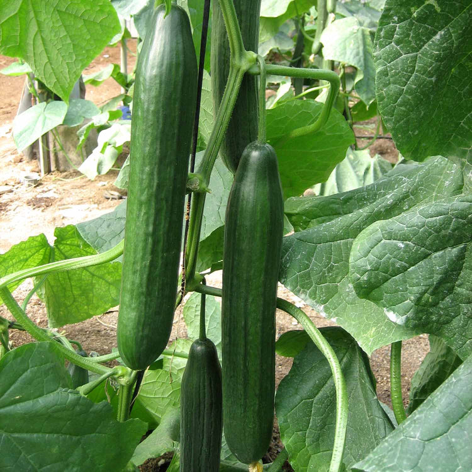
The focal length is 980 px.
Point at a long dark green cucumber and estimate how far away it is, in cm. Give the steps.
Position in the image: (157, 185)
Endpoints: (140, 369), (172, 4)
Size in pixels = √((172 − 140)² + (369 − 4)²) = 366 px
Physical size ≈ 22.5 cm
Distance = focal length × physical size ÷ size in pixels = 980 × 22.5 ÷ 366 = 60.2 cm
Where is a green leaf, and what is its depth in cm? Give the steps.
Position in the image: (336, 240)
Endpoints: (311, 306), (438, 157)
Size in pixels = √((438 − 311)² + (306 − 157)²) = 196 px
Physical size ≈ 14.7 cm
Distance = focal length × physical size ÷ size in pixels = 980 × 14.7 ÷ 196 = 73.5 cm
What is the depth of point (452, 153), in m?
0.692
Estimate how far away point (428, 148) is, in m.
0.682
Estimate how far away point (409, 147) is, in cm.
67.1
